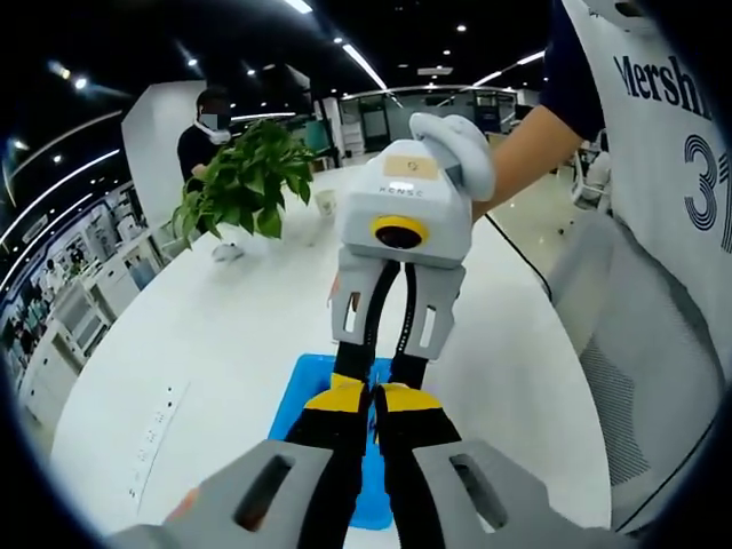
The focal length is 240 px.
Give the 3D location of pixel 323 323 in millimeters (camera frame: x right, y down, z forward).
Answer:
(-72, 77, 366)

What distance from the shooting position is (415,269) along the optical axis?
0.509ft

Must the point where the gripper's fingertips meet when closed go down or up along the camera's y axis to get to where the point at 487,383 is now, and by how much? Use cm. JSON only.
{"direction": "down", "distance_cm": 6.9}

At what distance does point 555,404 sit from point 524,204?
124.05 inches

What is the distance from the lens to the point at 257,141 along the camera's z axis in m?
0.470

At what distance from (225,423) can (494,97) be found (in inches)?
266.34

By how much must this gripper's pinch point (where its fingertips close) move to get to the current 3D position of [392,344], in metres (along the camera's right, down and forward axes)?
(0.028, 0.036, 0.196)

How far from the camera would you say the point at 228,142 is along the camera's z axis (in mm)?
1033

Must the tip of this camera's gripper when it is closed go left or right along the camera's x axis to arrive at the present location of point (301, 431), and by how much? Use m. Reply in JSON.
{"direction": "left", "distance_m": 0.025}

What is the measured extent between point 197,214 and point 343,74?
5.441 metres

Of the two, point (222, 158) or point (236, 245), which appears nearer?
point (222, 158)

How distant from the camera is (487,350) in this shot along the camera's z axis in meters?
0.270

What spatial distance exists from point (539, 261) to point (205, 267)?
83.86 inches

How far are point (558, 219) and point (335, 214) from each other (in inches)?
106.36

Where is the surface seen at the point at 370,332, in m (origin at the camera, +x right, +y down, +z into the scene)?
(0.001, 0.039, 0.156)

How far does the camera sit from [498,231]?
508 millimetres

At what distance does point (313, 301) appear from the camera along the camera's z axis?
414 millimetres

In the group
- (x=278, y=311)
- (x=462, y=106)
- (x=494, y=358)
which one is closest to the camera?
(x=494, y=358)

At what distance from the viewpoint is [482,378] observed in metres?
0.242

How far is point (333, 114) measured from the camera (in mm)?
5085

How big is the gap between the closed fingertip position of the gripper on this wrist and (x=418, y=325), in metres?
0.050

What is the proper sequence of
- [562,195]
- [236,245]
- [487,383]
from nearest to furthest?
[487,383]
[236,245]
[562,195]

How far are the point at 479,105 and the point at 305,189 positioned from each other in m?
5.943

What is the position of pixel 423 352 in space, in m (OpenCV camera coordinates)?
(0.034, 0.050, 0.143)

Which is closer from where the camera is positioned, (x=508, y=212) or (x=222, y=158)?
(x=222, y=158)

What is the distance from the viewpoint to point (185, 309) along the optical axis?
45.9 centimetres

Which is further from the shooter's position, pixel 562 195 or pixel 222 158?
pixel 562 195
